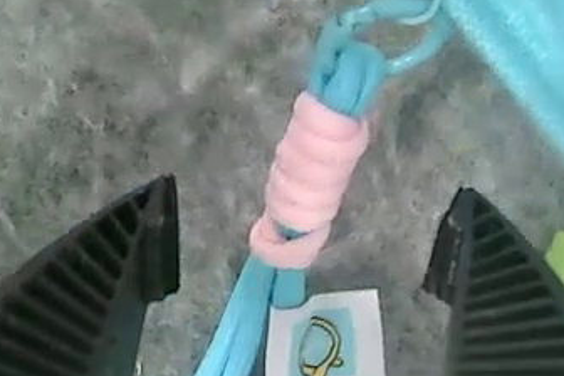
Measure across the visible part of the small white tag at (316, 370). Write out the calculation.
True span: about 2.6 cm
Edges: (265, 374), (382, 367)
Apparent span = sqrt((382 - 265)^2 + (374 - 367)^2) = 117 px
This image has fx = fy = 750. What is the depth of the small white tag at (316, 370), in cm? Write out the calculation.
Depth = focal length * true span / apparent span = 750 * 2.6 / 117 = 16.7 cm
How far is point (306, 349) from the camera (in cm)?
17.0
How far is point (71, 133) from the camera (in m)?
0.174
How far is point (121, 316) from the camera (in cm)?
10.8
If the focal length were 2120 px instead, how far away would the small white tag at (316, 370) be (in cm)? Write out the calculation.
Depth = focal length * true span / apparent span = 2120 * 2.6 / 117 = 47.1 cm
